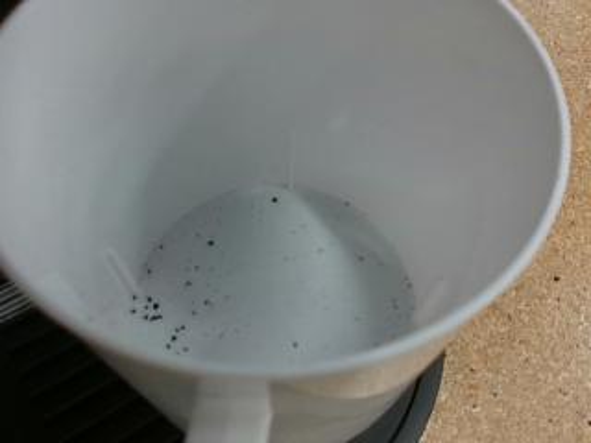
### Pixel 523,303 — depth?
Approx. 17.8 cm.

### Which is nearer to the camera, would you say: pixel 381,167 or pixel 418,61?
Pixel 418,61.

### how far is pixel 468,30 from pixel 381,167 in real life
Approx. 4.5 cm.

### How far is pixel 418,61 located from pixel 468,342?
Approx. 10.0 cm.

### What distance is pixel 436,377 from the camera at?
Approx. 13.5 cm.

